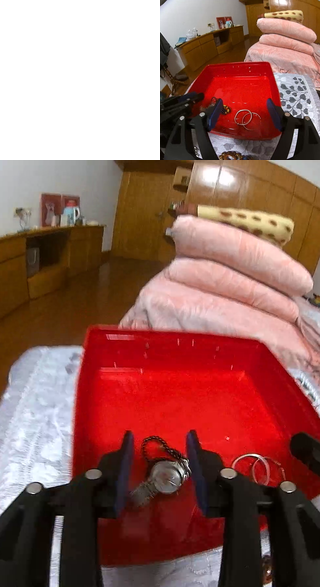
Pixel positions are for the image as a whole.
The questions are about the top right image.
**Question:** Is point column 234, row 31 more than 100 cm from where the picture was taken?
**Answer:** Yep

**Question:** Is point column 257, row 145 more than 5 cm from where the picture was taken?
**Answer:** Yep

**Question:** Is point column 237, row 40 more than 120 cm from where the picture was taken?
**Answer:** Yep

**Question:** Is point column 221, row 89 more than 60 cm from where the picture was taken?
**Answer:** Nope

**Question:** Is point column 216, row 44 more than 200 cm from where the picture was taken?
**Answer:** Nope

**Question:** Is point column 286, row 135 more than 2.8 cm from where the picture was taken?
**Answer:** Yep

